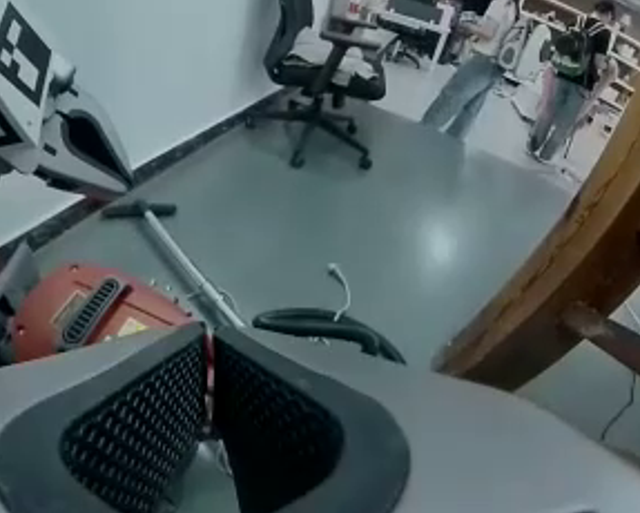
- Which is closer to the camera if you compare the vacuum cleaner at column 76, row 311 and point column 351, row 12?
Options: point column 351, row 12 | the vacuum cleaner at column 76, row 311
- the vacuum cleaner at column 76, row 311
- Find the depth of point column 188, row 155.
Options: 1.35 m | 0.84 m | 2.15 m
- 1.35 m
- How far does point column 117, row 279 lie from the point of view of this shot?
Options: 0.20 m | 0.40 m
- 0.40 m
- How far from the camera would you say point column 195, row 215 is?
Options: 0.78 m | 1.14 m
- 1.14 m
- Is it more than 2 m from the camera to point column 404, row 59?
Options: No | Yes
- Yes
